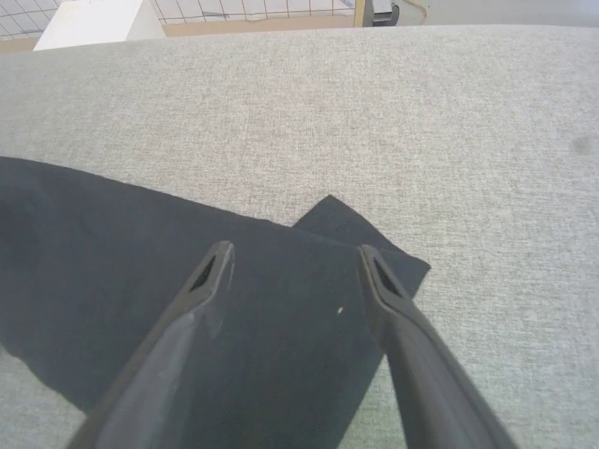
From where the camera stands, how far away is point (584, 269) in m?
0.147

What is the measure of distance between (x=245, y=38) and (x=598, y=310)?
11.17 inches

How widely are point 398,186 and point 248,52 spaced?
161mm

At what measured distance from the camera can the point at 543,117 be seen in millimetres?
188

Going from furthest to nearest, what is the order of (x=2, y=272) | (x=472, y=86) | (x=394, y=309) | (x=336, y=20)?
(x=336, y=20) → (x=472, y=86) → (x=2, y=272) → (x=394, y=309)

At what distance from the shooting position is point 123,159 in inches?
7.25

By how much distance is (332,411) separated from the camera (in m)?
0.124

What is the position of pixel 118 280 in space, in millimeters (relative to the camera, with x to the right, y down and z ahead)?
(-91, 28, 148)

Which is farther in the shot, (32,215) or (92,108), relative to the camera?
(92,108)

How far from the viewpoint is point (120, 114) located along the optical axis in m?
0.203

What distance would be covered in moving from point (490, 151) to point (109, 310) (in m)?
0.218

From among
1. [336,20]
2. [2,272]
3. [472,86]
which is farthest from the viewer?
[336,20]

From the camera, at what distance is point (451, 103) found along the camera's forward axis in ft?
0.638

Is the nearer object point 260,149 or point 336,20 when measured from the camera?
point 260,149

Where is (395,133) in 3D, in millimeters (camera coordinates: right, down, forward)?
(56, -54, 184)

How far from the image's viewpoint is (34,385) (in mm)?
132

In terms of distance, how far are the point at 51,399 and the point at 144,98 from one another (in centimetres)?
18.7

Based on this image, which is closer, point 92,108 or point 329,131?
point 329,131

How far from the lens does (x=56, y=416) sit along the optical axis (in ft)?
0.418

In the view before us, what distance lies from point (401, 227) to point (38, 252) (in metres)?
0.190

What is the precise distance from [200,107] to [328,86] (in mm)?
87

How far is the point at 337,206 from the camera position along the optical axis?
0.158m

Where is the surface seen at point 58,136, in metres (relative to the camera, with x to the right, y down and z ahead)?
(-0.164, -0.060, 0.196)
